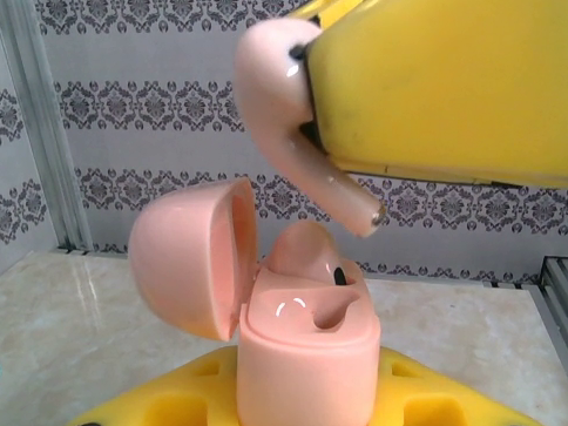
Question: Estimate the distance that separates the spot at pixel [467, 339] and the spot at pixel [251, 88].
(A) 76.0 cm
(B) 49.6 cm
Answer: B

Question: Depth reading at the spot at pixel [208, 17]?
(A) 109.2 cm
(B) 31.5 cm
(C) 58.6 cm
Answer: C

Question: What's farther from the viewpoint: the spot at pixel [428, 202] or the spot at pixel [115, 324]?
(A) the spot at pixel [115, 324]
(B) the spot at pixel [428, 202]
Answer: B

